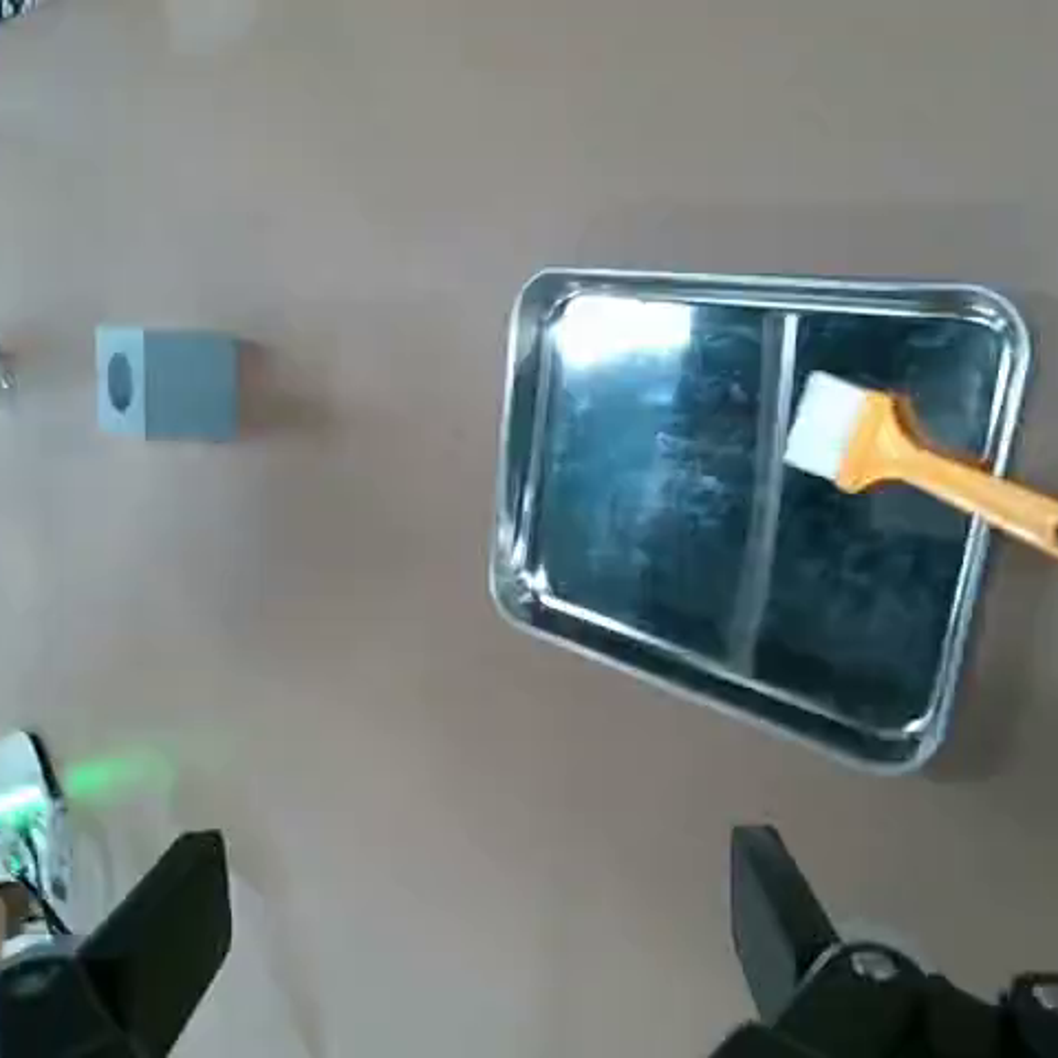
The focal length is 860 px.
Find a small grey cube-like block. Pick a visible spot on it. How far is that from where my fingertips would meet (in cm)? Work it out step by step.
Where the fingertips would meet: at (487, 831), depth ≈ 15.6 cm
Small grey cube-like block: at (166, 384), depth ≈ 68.9 cm
Ahead = object depth - fingertip depth = 68.9 - 15.6 = 53.3 cm
Right of the fingertips ≈ -29.0 cm
Down from the fingertips ≈ -17.4 cm
Distance = sqrt(ahead^2 + right^2 + down^2) = sqrt(53.3^2 + (-29.0)^2 + (-17.4)^2) = 63.1 cm
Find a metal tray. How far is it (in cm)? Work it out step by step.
Position in the image: (660, 545)
Edge pixels: (690, 694), (784, 279)
Size in the image = sqrt((784 - 690)^2 + (694 - 279)^2) = 426 px
Actual size ≈ 20.6 cm
Distance = focal length * actual size / size in the image = 860 * 20.6 / 426 = 41.6 cm
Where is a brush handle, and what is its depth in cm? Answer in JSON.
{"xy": [1028, 516], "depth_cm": 30.8}
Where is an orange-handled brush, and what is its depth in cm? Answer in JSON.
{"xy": [856, 439], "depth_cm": 37.3}
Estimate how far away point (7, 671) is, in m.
1.266
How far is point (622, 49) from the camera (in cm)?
44.1
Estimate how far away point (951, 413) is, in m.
0.350
